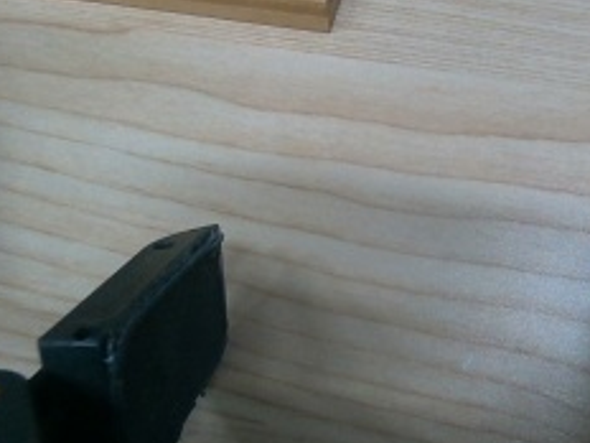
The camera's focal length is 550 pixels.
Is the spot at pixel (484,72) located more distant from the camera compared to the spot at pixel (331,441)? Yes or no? yes
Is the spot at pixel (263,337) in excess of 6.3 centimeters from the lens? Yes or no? yes
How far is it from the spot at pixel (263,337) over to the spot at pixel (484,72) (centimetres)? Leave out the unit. 8.3
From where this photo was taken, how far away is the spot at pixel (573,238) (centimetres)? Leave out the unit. 10.9
